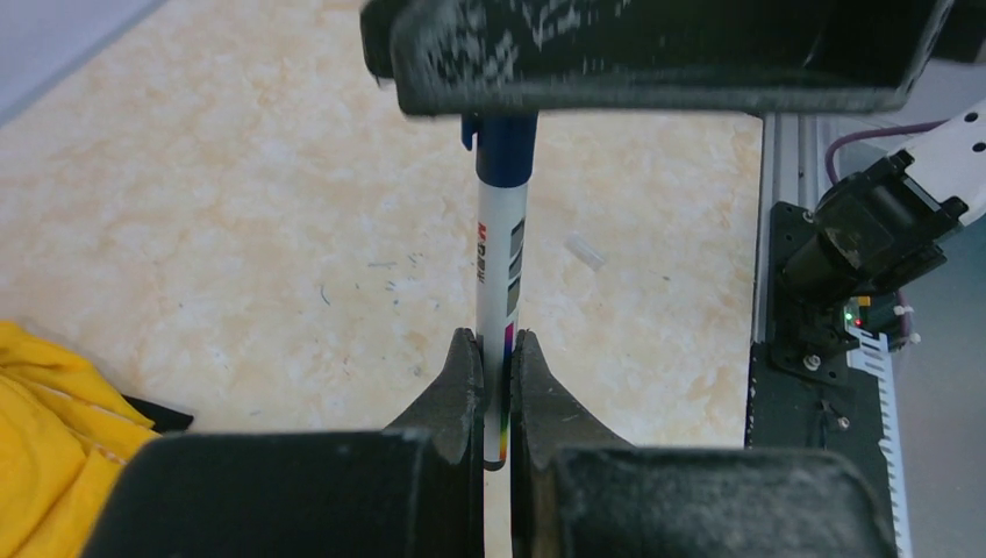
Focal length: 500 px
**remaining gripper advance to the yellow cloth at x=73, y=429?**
4.4 cm

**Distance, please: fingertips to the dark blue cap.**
7.6 cm

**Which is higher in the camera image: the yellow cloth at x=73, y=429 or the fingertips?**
the fingertips

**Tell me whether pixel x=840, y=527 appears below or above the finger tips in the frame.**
below

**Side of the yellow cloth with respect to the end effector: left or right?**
left

